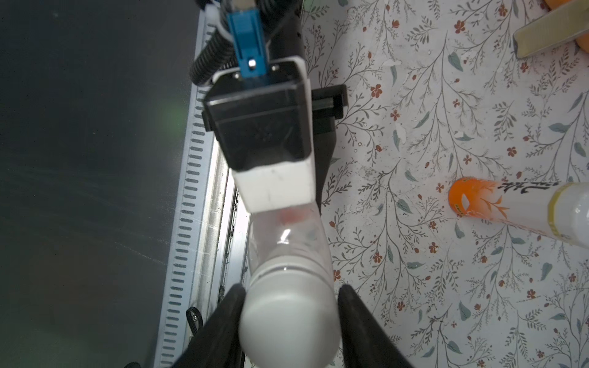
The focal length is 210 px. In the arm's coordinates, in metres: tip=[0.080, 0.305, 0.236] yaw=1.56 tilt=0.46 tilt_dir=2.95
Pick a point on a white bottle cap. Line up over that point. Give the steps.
White bottle cap: pixel (288, 319)
Spot straight below the gripper: (293, 297)
Error right in the image ≈ -0.004 m
Error up in the image ≈ 0.005 m, ignoring height (the point only appears below the landing spot because of the viewpoint)
Image right, in the arm's axes = (cos(yaw), sin(yaw)) = (cos(1.56), sin(1.56)) = (0.011, 1.000)
Image up, in the arm's axes = (-sin(yaw), cos(yaw)) = (-1.000, 0.011)
Move = error right × image right + error up × image up = -0.004 × (0.011, 1.000) + 0.005 × (-1.000, 0.011) = (-0.005, -0.004) m
Target = tip + move = (0.080, 0.305) + (-0.005, -0.004) = (0.075, 0.301) m
Length of the move = √((-0.005)² + (-0.004)²) = 0.006 m
Lined up to begin with (within 0.02 m)? 0.006 < 0.02, so yes
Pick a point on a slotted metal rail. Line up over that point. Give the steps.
Slotted metal rail: pixel (185, 223)
Spot straight below the gripper: (293, 297)
Error right in the image ≈ -0.142 m
Error up in the image ≈ -0.014 m, ignoring height (the point only appears above the landing spot because of the viewpoint)
Image right, in the arm's axes = (cos(yaw), sin(yaw)) = (cos(1.56), sin(1.56)) = (0.011, 1.000)
Image up, in the arm's axes = (-sin(yaw), cos(yaw)) = (-1.000, 0.011)
Move = error right × image right + error up × image up = -0.142 × (0.011, 1.000) + (-0.014) × (-1.000, 0.011) = (0.012, -0.142) m
Target = tip + move = (0.080, 0.305) + (0.012, -0.142) = (0.092, 0.163) m
Length of the move = √(0.012² + (-0.142)²) = 0.143 m
Lined up to begin with (within 0.02 m)? 0.143 ≥ 0.02, so no
